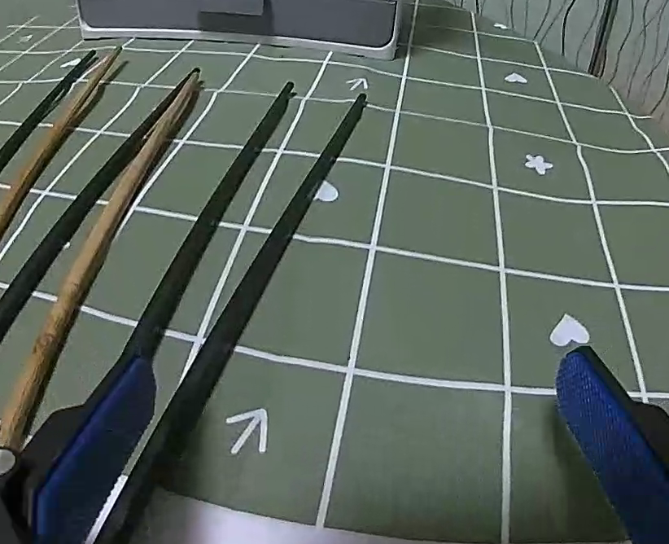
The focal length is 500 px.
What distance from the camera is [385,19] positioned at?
0.277 meters

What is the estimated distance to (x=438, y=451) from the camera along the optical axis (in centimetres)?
13.3

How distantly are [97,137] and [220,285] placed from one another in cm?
12.2

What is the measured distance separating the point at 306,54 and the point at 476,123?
118mm

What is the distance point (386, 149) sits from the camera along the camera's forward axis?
22.5 centimetres

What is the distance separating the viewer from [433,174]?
0.214 m

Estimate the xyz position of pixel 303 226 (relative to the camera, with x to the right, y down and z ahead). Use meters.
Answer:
(-0.012, -0.017, 0.189)

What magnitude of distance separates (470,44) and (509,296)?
23.8 cm

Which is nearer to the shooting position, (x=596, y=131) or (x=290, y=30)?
(x=596, y=131)

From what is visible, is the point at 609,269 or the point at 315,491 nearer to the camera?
the point at 315,491

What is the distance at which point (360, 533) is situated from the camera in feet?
0.384

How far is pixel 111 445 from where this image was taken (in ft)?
0.293

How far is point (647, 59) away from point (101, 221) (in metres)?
0.606

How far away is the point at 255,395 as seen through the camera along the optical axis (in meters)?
0.144

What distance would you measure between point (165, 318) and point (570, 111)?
24.9cm

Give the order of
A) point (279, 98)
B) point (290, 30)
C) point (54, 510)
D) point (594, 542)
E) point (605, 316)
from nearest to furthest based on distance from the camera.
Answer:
point (54, 510)
point (594, 542)
point (605, 316)
point (279, 98)
point (290, 30)

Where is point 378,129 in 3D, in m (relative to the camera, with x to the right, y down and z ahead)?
(0.021, -0.069, 0.237)

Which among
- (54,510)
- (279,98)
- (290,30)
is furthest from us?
(290,30)

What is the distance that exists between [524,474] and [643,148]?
0.660ft

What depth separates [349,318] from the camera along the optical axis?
163 mm

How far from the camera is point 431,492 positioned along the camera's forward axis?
12.5 cm

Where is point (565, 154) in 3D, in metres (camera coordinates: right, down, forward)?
(0.118, -0.058, 0.232)

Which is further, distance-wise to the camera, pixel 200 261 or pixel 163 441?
pixel 200 261
